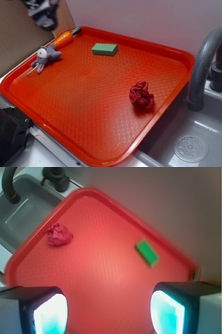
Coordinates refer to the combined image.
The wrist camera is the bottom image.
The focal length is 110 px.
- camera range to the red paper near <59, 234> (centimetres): 22.1
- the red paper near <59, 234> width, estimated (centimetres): 4.6
